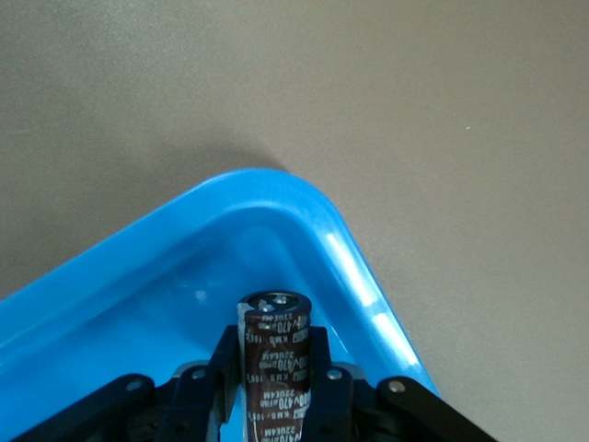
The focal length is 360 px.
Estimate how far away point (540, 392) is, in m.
0.20
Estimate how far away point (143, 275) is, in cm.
14.2
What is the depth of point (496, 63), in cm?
16.3
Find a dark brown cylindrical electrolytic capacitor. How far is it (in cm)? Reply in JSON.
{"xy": [274, 318], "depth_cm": 12.6}
